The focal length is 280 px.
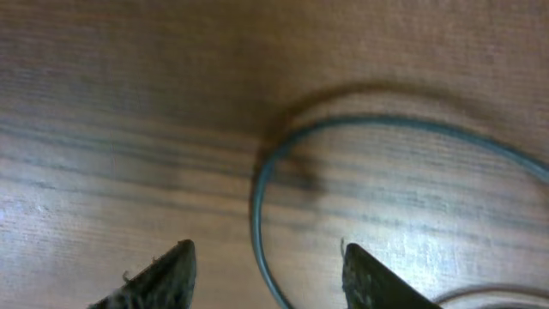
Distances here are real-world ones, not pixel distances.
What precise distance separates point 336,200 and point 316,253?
0.087ft

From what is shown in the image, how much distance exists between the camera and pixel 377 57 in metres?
0.10

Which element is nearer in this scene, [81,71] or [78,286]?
[81,71]

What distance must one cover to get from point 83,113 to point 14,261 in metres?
0.09

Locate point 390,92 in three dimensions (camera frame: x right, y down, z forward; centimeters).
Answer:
(4.3, -2.2, 9.9)

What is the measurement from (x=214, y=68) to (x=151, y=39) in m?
0.03

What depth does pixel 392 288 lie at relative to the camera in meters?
0.06

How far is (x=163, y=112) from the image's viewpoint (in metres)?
0.11

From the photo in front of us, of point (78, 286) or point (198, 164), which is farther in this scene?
point (78, 286)

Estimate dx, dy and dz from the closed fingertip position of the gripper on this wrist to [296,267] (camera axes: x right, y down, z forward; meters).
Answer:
(0.011, 0.015, 0.029)

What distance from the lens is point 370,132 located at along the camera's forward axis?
0.10m

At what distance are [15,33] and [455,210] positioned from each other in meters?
0.18

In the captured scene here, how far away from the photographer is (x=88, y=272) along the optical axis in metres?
0.13

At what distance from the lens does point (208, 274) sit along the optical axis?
0.13 metres

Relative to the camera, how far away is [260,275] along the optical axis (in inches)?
4.97

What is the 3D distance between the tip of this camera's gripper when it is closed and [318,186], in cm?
3.3

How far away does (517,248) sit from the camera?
0.12 meters

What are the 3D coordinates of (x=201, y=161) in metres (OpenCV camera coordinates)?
(-0.028, 0.003, 0.111)

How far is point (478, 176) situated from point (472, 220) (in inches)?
0.75

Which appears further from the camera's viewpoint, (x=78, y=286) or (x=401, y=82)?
(x=78, y=286)

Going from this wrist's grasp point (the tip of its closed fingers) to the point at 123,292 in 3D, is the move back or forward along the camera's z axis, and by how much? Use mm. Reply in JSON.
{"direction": "back", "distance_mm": 35}

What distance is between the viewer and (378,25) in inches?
3.67

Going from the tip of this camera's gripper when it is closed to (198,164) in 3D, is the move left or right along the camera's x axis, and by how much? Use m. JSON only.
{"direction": "left", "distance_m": 0.029}

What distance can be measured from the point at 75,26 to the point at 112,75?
0.067ft

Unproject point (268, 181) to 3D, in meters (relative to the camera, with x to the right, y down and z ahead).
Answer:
(-0.002, 0.011, 0.112)
